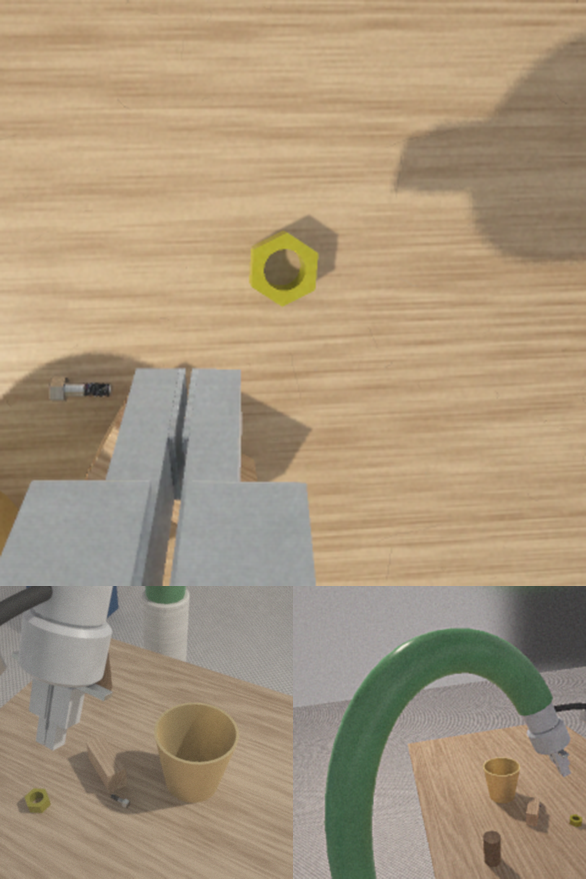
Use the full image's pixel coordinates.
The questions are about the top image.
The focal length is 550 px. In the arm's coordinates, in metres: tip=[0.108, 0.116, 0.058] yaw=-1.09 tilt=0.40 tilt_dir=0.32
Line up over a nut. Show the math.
Nut: at (298, 282)
Going straight down, the gripper lands at: (201, 301)
Gap right in the image ≈ 0.039 m
Gap up in the image ≈ 0.009 m
Image right, in the arm's axes = (cos(yaw), sin(yaw)) = (cos(-1.09), sin(-1.09)) = (0.462, -0.887)
Image up, in the arm's axes = (-sin(yaw), cos(yaw)) = (0.887, 0.462)
Move = gap right × image right + gap up × image up = 0.039 × (0.462, -0.887) + 0.009 × (0.887, 0.462) = (0.026, -0.030) m
New position = tip + move = (0.108, 0.116) + (0.026, -0.030) = (0.134, 0.086) m
Distance to move = √(0.026² + (-0.030)²) = 0.040 m
Lined up to begin with (within 0.02 m)? 0.040 ≥ 0.02, so no
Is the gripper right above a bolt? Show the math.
Bolt: at (75, 389)
Going straight down, the gripper lands at: (201, 301)
Gap right in the image ≈ -0.052 m
Gap up in the image ≈ -0.036 m
Image right, in the arm's axes = (cos(yaw), sin(yaw)) = (cos(-1.09), sin(-1.09)) = (0.462, -0.887)
Image up, in the arm's axes = (-sin(yaw), cos(yaw)) = (0.887, 0.462)
Move = gap right × image right + gap up × image up = -0.052 × (0.462, -0.887) + (-0.036) × (0.887, 0.462) = (-0.056, 0.029) m
New position = tip + move = (0.108, 0.116) + (-0.056, 0.029) = (0.052, 0.145) m
Distance to move = √((-0.056)² + 0.029²) = 0.063 m
Lined up (within 0.02 m)? 0.063 ≥ 0.02, so no
